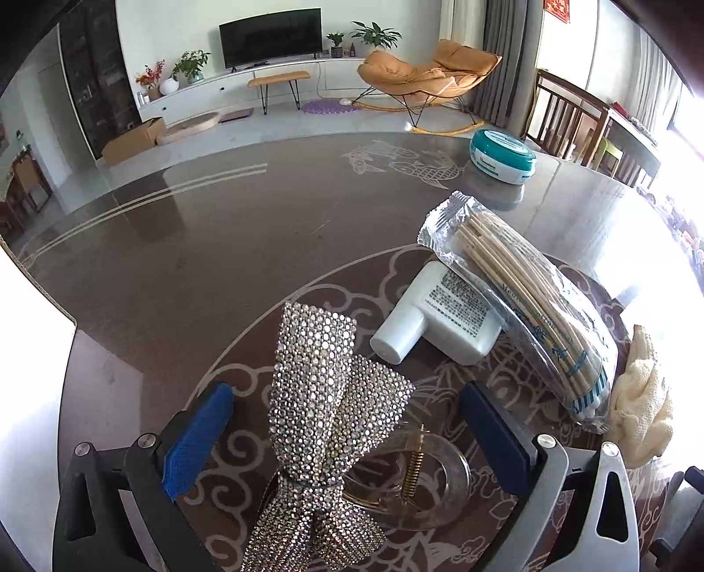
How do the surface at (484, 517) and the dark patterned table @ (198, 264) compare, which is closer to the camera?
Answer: The surface at (484, 517).
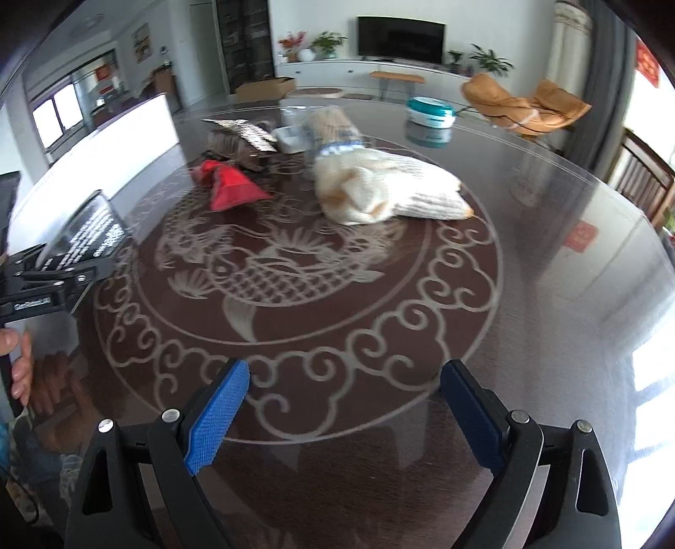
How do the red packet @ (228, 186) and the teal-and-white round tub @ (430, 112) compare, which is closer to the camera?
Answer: The red packet.
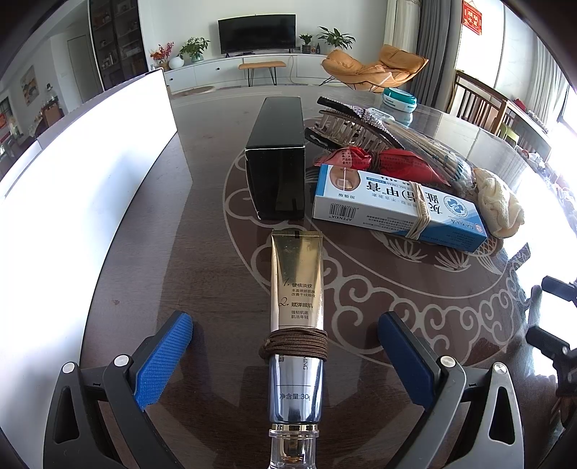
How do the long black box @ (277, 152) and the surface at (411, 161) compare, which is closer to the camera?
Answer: The long black box @ (277, 152).
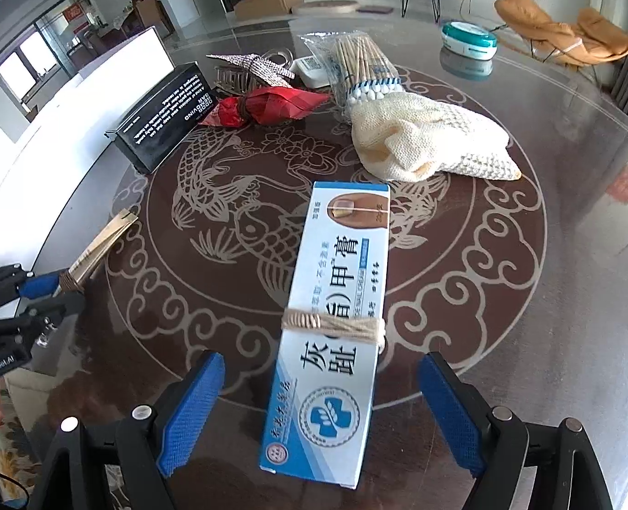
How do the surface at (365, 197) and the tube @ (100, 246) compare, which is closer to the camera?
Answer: The surface at (365, 197).
